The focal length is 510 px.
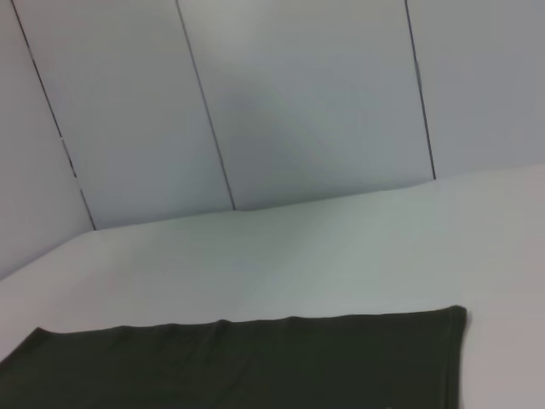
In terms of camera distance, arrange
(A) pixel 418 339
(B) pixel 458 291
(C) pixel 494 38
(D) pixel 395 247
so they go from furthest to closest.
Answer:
(C) pixel 494 38, (D) pixel 395 247, (B) pixel 458 291, (A) pixel 418 339

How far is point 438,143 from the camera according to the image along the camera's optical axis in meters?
0.87

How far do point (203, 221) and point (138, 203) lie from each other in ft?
0.61

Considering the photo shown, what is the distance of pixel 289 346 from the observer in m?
0.50

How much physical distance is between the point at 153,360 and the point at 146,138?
61.5 cm

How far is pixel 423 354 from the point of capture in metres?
0.43

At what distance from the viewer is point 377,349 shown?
0.46 metres

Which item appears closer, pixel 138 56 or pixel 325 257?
pixel 325 257

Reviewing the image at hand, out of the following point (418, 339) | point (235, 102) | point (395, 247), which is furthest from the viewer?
point (235, 102)

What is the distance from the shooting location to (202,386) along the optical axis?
47.0cm

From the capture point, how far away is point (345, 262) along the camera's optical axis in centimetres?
66.2

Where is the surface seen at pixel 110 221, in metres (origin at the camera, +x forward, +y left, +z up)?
(1.180, 0.381, -0.035)

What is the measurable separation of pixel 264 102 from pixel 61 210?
20.96 inches

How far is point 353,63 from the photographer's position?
0.86 meters

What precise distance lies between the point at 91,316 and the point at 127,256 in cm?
24.3

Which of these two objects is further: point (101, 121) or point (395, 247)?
point (101, 121)

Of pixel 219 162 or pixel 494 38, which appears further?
pixel 219 162

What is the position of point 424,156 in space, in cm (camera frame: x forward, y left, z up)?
(88.6, -25.1, 8.6)

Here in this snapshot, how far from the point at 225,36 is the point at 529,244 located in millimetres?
606

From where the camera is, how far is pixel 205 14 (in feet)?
3.00

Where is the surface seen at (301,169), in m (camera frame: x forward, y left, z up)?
(0.958, -0.045, 0.068)

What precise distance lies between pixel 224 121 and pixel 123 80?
22.8 cm

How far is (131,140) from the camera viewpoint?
1.07 metres
